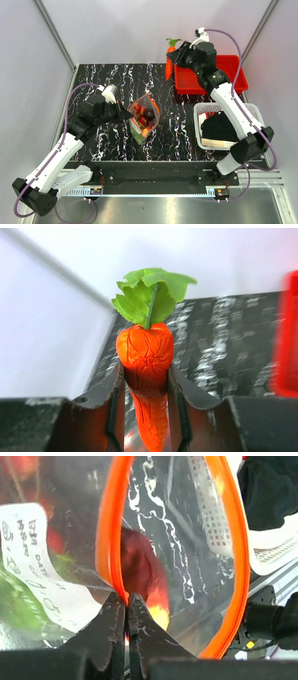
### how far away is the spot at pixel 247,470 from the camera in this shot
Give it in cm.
46.1

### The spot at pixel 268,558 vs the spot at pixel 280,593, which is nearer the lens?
spot at pixel 268,558

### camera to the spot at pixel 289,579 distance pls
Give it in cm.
74.2

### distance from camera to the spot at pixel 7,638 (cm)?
33.8

